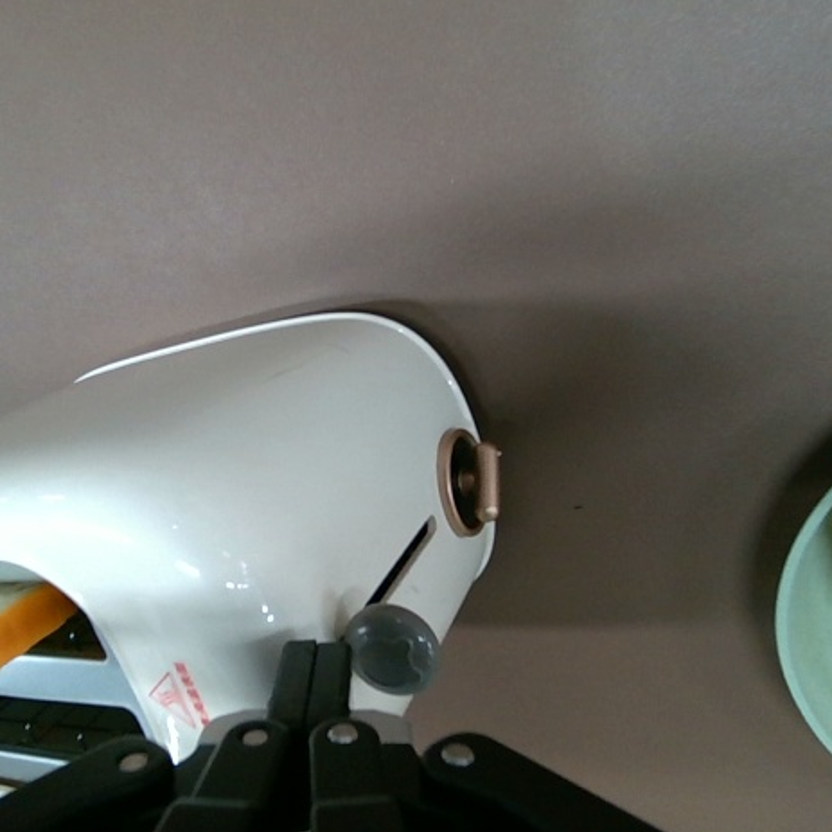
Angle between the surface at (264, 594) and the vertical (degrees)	27
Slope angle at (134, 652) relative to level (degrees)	2
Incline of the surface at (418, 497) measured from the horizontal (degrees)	90
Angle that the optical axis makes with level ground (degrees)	60
